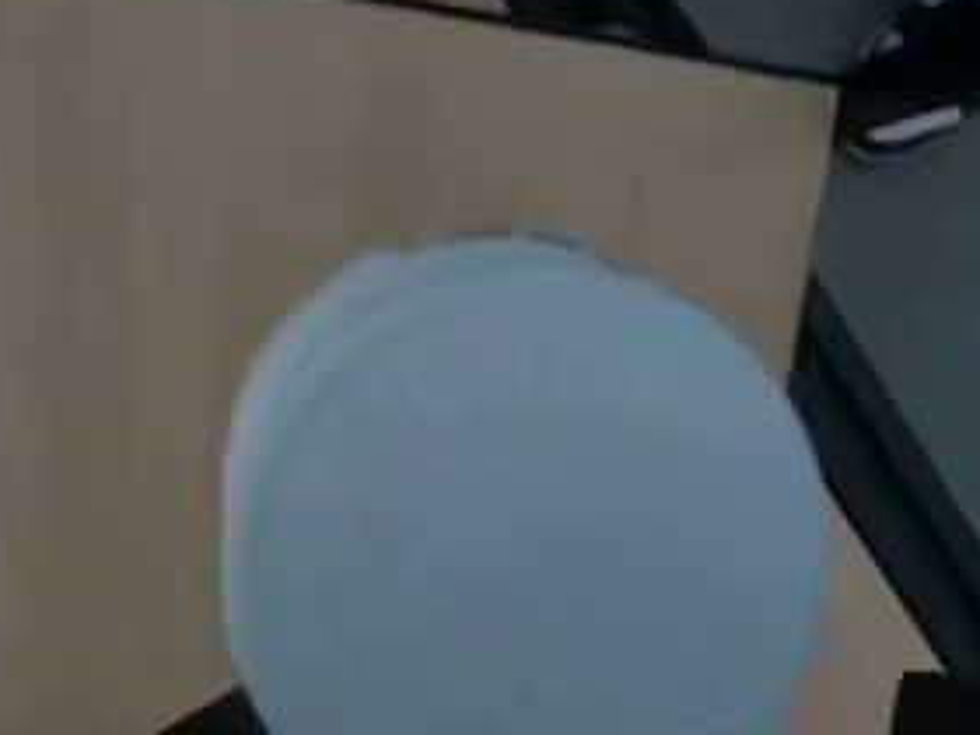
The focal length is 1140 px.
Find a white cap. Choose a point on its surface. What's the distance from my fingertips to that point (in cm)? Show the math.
Where the fingertips would meet: pixel (623, 733), depth ≈ 11.0 cm
White cap: pixel (530, 526), depth ≈ 7.3 cm
Forward = object depth − fingertip depth = 7.3 − 11.0 = -3.7 cm
Right of the fingertips ≈ -0.9 cm
Down from the fingertips ≈ -2.0 cm
Straight-line distance = √(forward² + right² + down²) = √((-3.7)² + (-0.9)² + (-2.0)²) = 4.3 cm
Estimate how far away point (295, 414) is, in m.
0.07
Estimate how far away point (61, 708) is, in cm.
17.2
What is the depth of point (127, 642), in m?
0.17
